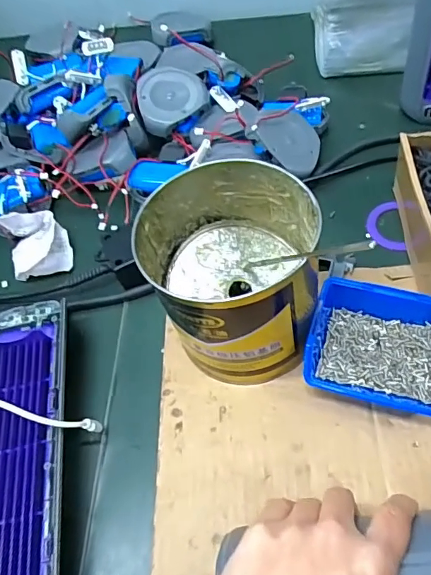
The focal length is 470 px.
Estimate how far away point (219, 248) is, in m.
0.299
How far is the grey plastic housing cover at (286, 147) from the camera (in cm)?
48.7
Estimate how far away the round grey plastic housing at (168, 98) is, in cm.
52.6
